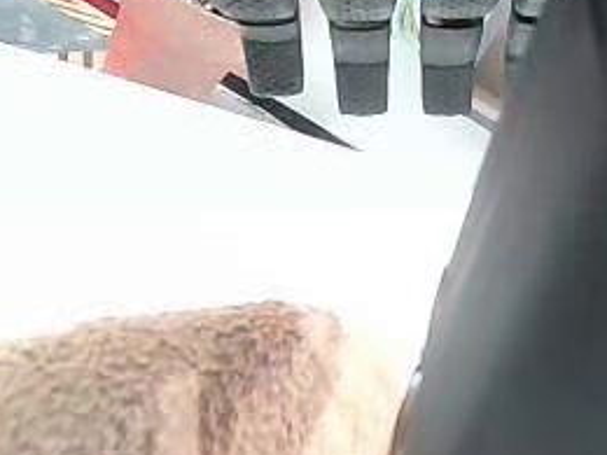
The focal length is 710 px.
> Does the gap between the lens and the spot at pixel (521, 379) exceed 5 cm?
Yep.
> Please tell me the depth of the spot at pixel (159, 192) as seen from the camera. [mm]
282 mm.
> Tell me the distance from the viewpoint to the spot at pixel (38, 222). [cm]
25.0 cm.
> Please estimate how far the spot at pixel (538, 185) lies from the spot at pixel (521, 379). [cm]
1.8 cm.
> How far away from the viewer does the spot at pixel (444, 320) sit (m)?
0.075 m.
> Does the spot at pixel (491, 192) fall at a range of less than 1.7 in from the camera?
Nope.
